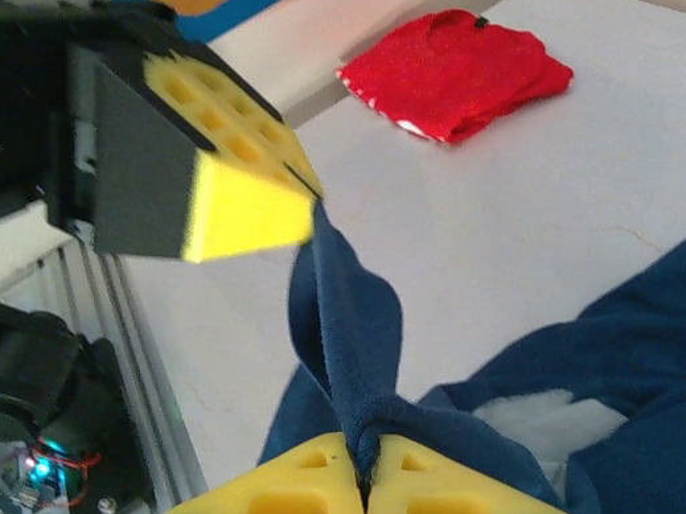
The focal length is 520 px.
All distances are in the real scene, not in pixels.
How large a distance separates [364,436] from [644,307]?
1.179ft

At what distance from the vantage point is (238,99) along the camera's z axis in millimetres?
169

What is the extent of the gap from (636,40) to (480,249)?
0.342 m

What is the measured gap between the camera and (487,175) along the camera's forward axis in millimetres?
531

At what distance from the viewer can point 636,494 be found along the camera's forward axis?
284 mm

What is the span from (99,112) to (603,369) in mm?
343

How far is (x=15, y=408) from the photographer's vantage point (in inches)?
15.02

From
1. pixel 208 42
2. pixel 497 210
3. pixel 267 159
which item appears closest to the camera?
pixel 267 159

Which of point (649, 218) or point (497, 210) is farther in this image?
point (497, 210)

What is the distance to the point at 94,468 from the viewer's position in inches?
17.64

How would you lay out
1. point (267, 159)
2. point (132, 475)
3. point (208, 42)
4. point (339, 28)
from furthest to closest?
point (339, 28) > point (208, 42) > point (132, 475) > point (267, 159)

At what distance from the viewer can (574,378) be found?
351 mm

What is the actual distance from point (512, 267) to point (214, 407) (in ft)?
0.951

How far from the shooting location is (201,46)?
0.582 feet

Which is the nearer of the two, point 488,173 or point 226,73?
point 226,73

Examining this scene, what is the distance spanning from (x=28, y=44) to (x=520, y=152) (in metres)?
0.482

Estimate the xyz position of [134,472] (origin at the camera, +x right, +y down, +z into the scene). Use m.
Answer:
(-0.175, 0.181, 0.432)

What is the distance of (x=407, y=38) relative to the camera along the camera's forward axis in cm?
69.9

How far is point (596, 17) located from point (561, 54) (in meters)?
0.083

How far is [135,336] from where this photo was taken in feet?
1.797

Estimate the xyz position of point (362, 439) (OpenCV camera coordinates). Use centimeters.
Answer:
(0.3, 3.0, 8.5)

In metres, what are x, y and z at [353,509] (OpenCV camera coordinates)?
(0.001, 0.032, 0.065)

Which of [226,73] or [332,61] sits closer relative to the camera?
[226,73]
